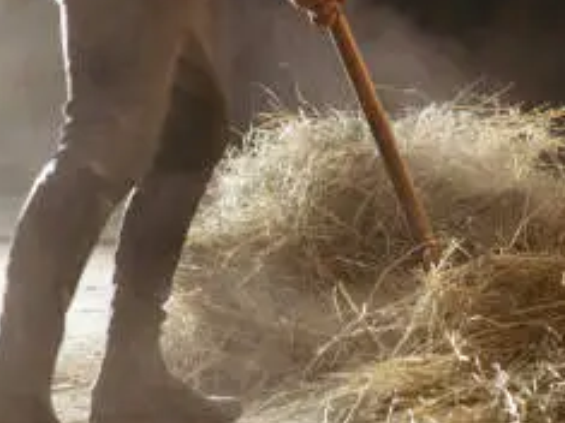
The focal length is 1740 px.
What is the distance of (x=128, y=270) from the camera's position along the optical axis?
2.98 m

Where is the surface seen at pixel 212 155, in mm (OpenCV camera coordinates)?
(-118, -95, 2964)

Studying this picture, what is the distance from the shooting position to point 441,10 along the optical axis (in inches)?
332

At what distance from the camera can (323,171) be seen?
3749 mm

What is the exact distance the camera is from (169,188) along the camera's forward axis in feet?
9.70

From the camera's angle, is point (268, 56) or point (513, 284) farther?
point (268, 56)

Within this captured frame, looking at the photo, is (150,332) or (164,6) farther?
(150,332)

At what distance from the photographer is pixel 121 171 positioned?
8.23 ft

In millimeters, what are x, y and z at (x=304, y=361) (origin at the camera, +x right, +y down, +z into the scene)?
(41, 286, 3312)

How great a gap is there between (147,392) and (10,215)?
4248mm

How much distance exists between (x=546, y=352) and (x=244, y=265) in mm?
900

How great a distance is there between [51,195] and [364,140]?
1.47m

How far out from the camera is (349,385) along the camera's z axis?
297cm

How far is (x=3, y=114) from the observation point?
824 centimetres

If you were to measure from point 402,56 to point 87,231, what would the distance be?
613cm

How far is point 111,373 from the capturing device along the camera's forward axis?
2.98 m

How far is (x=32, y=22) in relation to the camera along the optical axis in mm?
8194

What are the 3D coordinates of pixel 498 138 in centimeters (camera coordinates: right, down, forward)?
(49, -16, 391)

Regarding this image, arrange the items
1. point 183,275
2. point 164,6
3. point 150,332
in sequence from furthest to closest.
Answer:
point 183,275
point 150,332
point 164,6

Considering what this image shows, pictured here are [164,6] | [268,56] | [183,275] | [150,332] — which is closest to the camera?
[164,6]

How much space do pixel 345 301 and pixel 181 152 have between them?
66cm

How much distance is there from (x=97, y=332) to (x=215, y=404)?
109 centimetres

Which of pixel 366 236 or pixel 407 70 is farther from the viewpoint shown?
pixel 407 70
